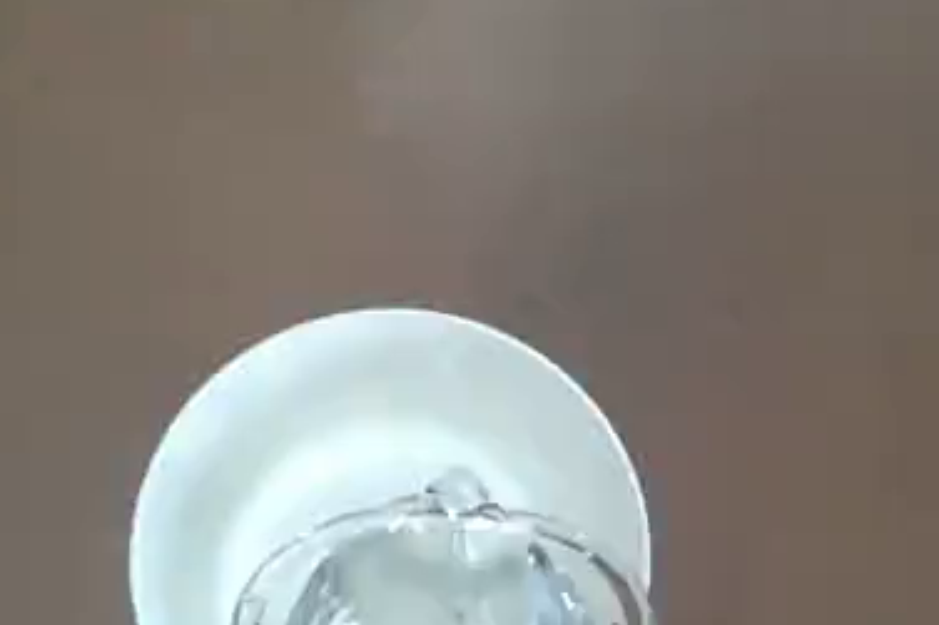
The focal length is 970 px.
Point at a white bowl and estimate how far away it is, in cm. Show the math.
Position in the image: (339, 414)
Opposite edges: (129, 550), (604, 416)
Span in the image = √((604 - 129)² + (550 - 416)²) = 494 px
True span ≈ 11.7 cm
Depth = focal length · true span / span in the image = 970 · 11.7 / 494 = 23.0 cm
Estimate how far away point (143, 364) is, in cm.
27.8
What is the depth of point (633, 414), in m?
0.294
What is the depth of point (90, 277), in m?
0.286
